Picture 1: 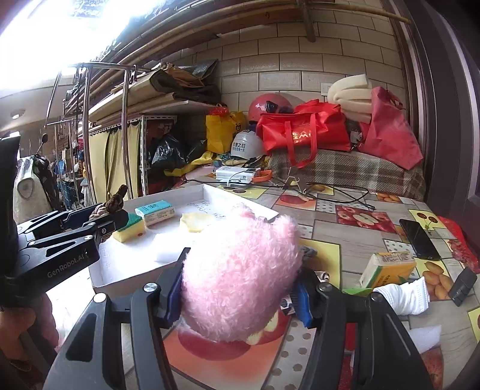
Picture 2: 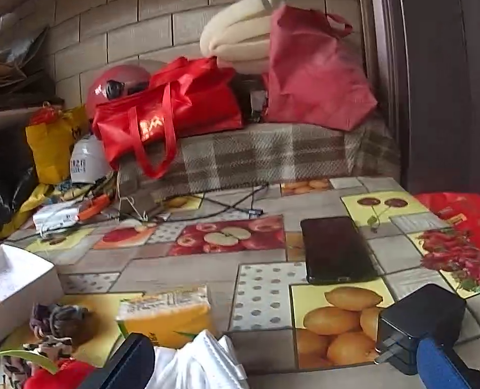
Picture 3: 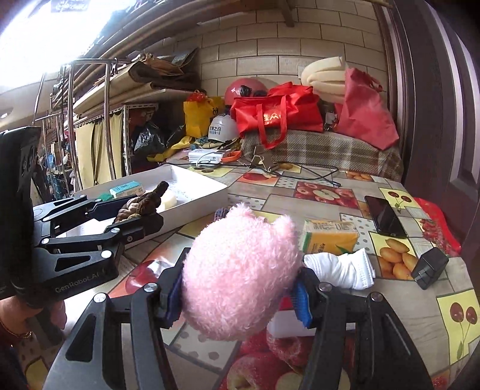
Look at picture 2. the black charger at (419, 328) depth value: 16.6 cm
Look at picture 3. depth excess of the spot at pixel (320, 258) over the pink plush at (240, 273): 10.6 cm
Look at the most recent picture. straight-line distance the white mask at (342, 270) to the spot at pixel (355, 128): 66.1 cm
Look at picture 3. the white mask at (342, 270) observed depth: 17.3 cm
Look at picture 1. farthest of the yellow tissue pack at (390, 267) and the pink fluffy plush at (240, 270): The yellow tissue pack
